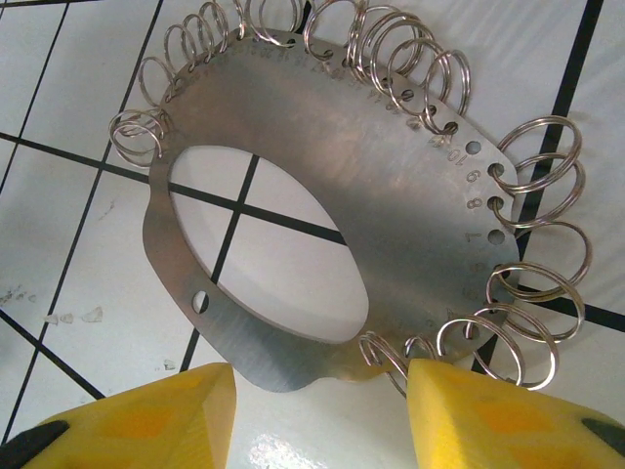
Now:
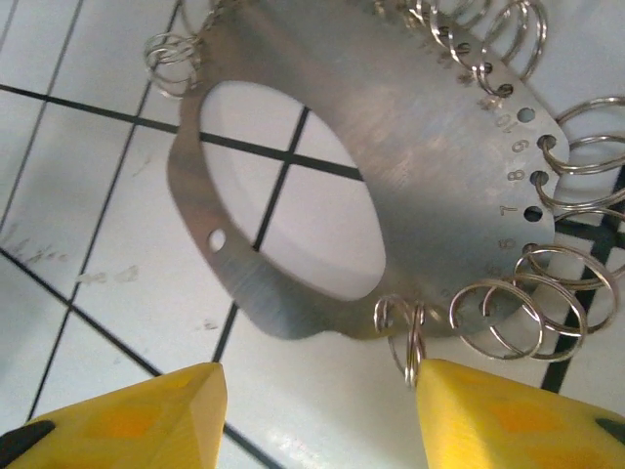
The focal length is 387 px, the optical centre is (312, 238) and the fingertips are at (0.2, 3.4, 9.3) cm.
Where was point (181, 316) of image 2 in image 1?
[143, 357]
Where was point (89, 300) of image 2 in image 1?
[56, 341]
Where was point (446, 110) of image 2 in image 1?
[402, 151]
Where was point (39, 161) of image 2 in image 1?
[9, 203]
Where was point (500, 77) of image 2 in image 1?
[444, 117]
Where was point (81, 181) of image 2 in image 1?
[50, 224]
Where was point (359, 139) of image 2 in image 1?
[327, 186]
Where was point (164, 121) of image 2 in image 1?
[127, 168]
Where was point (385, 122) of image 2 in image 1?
[348, 168]
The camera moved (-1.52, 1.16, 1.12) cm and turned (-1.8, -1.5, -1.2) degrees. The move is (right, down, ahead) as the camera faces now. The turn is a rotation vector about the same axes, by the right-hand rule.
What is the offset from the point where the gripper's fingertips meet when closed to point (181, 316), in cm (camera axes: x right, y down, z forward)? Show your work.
Match in image 1: (143, 357)
Lens distortion: small
With the camera's turn undone = (143, 357) rotated by (1.8, 1.5, 1.2) degrees = (154, 339)
Shift in x = 154 - 181 = -27 px
Pixels from centre = 154 - 312 = -158 px
Depth = (focal length × move right - pixels from centre × move ahead) / shift = (387 × (-1.52) - (-158) × 1.12) / (-27) = (-588.24 - (-176.96)) / (-27) = -411.28 / (-27) = 15.2 cm
Right of the camera = (x - centre x) × depth / focal length = (181 - 312) × 15.2 / 387 = -5.1 cm
Down from the camera = (y - centre y) × depth / focal length = (316 - 238) × 15.2 / 387 = 3.1 cm
From the fingertips = (right, down, depth) - fingertips = (-5.1, 3.1, 15.2) - (0.2, 3.4, 9.3) = (-5.3, -0.3, 5.9) cm
If I closed now, would that point be between the fingertips? no
